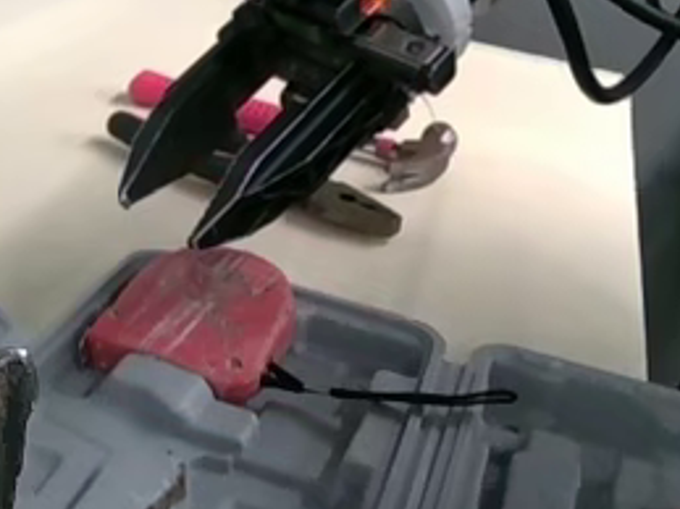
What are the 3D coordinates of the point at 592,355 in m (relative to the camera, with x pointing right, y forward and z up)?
(0.089, 0.372, -0.036)

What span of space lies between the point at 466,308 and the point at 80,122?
0.725 ft

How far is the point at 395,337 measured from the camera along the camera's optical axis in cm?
33.9

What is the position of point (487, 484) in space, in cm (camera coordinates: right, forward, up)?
(4.0, 28.5, -6.3)

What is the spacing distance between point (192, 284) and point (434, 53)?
107mm

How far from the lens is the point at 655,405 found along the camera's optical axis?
33.5 cm

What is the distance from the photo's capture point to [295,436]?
0.289 meters

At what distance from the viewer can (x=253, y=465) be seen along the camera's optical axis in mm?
275

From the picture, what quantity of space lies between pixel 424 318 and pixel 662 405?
0.087m

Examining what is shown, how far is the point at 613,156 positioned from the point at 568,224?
10.1 cm

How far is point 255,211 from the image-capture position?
0.341 metres

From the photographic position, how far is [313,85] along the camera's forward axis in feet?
1.138

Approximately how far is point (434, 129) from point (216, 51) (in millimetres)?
186

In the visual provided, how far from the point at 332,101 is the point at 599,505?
150mm

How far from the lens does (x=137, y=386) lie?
28.7cm

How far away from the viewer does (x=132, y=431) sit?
10.85 inches

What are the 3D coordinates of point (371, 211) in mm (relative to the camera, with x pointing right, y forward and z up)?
(13, 445, 18)

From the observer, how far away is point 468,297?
39.9 centimetres
